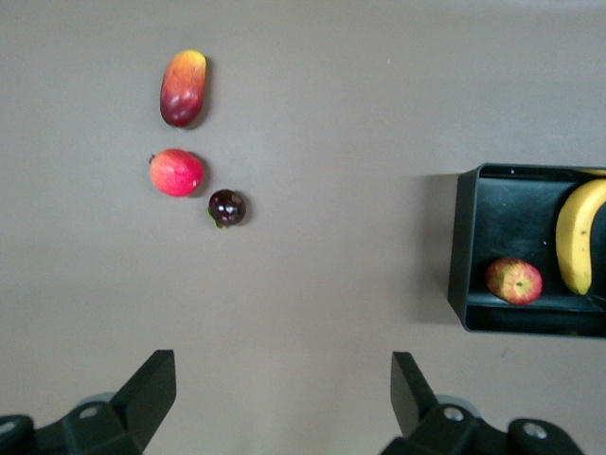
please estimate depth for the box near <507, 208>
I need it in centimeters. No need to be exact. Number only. 60
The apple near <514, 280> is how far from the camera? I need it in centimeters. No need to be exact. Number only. 55
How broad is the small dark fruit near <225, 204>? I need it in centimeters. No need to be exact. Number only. 6
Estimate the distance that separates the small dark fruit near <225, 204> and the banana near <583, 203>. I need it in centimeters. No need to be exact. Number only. 56
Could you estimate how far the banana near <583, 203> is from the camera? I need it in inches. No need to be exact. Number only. 22
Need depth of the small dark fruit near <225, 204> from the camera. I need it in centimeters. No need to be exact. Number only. 58
